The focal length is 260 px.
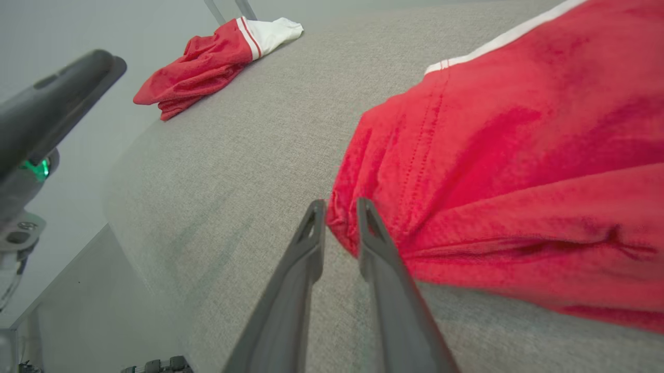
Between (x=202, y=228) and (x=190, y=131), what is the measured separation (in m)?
0.180

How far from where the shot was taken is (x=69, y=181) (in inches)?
29.43

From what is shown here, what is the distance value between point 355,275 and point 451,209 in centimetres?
7.8

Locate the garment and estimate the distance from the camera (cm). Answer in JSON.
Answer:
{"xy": [493, 155], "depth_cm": 10.6}

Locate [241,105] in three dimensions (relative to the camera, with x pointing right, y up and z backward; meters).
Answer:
(-0.116, 0.104, -0.330)

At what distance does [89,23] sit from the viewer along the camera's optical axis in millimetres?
664

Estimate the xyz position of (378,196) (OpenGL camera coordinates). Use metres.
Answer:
(0.019, -0.005, -0.107)

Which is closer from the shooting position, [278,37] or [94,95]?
[94,95]

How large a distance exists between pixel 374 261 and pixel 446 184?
5.2 cm

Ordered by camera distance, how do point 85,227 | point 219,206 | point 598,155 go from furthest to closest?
point 85,227 → point 219,206 → point 598,155

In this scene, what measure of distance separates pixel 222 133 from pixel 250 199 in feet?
0.416

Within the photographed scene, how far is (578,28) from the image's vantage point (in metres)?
0.111

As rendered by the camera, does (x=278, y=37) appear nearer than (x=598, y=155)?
No

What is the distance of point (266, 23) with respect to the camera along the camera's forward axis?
449 millimetres

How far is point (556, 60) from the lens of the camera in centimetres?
11.3

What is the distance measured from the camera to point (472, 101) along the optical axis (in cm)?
11.9

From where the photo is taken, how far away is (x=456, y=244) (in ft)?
0.311

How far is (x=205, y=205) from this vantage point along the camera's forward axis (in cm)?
25.1
